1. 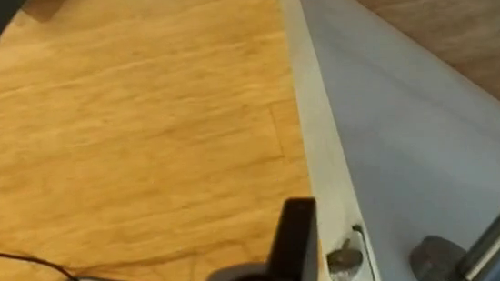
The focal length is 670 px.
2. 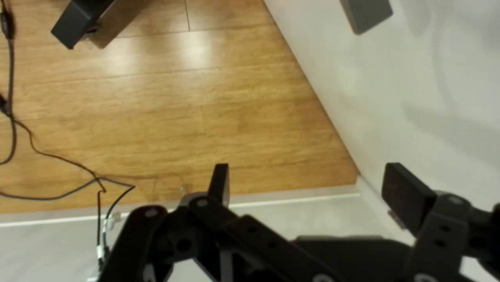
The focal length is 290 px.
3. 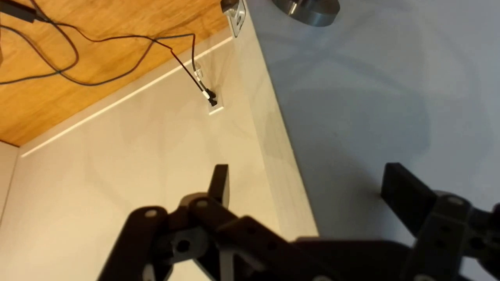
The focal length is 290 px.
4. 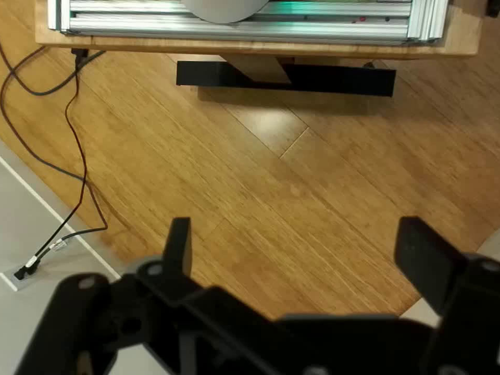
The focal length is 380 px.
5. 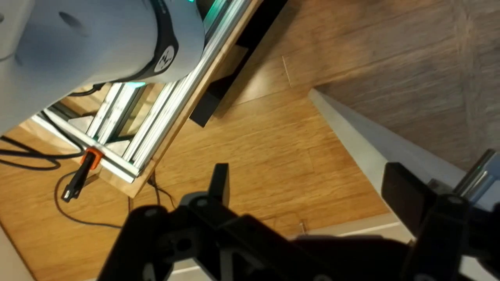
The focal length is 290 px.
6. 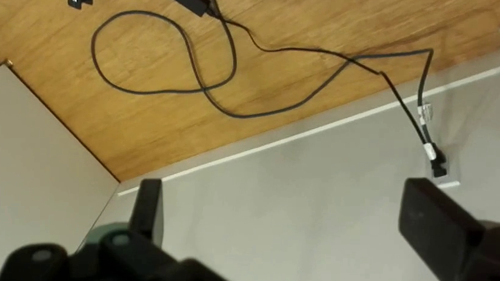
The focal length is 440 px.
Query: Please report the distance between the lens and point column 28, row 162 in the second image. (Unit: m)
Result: 1.20
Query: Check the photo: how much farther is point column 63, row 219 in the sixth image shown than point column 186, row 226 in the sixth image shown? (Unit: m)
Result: 0.31
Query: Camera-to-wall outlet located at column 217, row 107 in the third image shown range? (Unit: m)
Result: 1.19
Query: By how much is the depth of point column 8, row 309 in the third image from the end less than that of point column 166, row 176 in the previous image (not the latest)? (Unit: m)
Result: 0.42
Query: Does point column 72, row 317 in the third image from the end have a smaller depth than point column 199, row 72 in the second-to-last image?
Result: yep
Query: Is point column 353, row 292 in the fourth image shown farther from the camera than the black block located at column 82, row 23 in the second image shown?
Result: yep
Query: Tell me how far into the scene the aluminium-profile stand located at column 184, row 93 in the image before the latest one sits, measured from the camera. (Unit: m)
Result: 0.46
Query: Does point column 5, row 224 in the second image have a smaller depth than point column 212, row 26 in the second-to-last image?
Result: nope
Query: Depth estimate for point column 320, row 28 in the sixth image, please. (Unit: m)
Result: 1.30
